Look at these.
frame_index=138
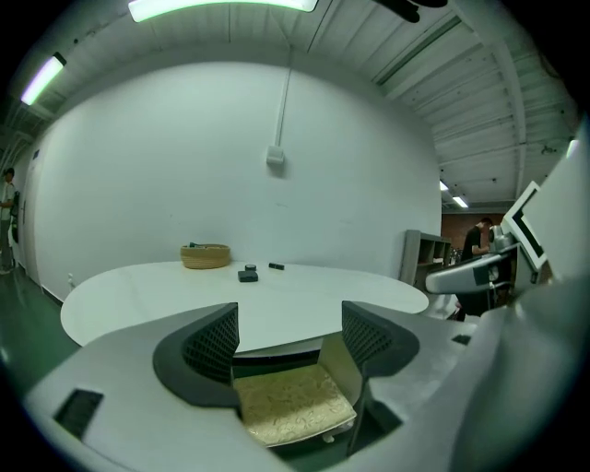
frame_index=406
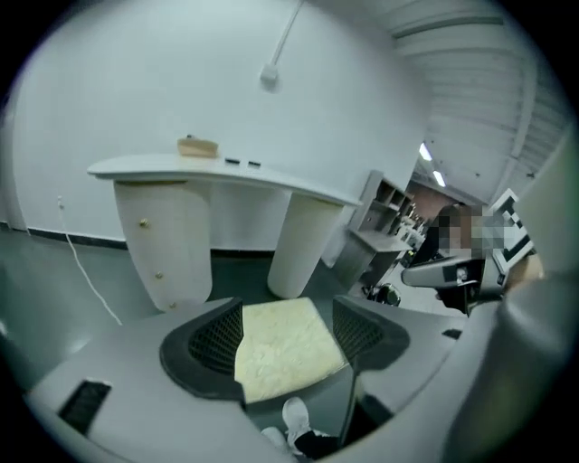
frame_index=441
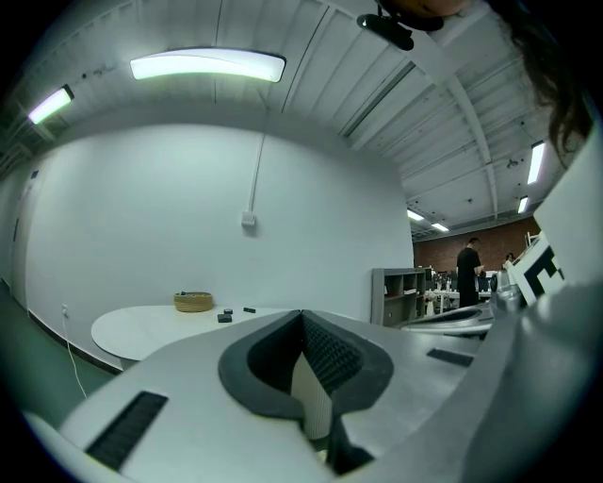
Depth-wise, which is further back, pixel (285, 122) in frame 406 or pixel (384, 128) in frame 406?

pixel (384, 128) in frame 406

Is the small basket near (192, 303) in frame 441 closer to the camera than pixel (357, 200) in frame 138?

yes

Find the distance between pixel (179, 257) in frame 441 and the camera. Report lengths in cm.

~73.0 cm

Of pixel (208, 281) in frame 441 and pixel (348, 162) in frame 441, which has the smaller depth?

pixel (208, 281) in frame 441

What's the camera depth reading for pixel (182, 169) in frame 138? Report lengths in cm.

~58.6 cm

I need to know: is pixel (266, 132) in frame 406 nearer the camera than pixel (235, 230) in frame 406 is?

yes

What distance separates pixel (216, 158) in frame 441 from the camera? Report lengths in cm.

~89.7 cm

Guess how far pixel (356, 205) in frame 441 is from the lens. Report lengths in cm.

~130.5 cm

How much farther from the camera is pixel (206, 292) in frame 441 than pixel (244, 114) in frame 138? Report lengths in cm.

11.7 cm

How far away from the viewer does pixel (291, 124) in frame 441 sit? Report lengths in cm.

~120.0 cm

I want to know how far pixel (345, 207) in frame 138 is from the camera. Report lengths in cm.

~83.3 cm

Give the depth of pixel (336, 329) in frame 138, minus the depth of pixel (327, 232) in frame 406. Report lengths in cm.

-43.1 cm

